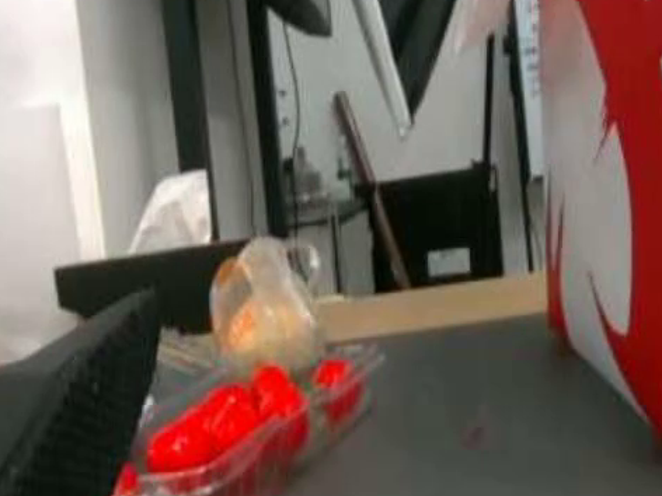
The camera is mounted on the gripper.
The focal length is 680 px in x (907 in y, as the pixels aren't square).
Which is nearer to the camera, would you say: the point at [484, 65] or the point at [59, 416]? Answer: Closer: the point at [59, 416]
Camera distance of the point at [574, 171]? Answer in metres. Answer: It's roughly 0.38 m from the lens.
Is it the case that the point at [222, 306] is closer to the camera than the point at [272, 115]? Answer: yes
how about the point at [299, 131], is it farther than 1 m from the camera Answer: yes
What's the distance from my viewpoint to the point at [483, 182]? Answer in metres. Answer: I'd estimate 2.77 m.
